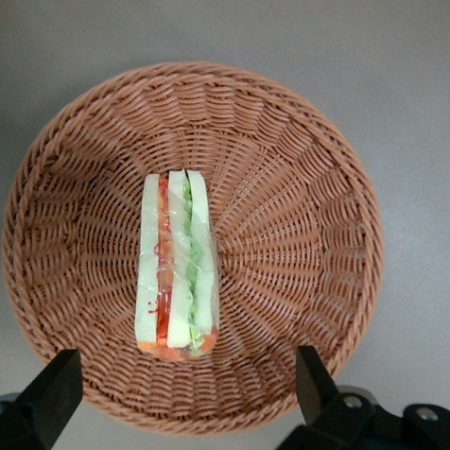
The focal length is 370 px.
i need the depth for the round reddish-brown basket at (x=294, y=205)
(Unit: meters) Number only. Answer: 0.313
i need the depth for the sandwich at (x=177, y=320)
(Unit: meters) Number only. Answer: 0.213
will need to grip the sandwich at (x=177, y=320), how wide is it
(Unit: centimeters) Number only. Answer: 5.0
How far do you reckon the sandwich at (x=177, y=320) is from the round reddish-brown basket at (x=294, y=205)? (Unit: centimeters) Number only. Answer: 15.0
